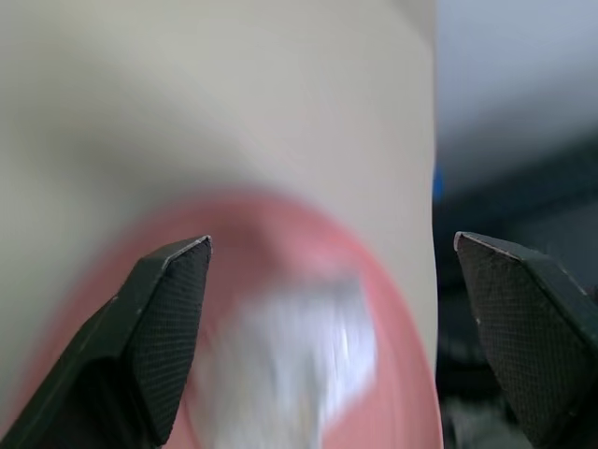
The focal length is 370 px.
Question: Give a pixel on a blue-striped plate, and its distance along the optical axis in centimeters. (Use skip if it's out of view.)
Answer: skip

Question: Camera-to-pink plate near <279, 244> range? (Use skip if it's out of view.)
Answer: 18.2 cm

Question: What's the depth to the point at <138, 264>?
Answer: 7.3 cm

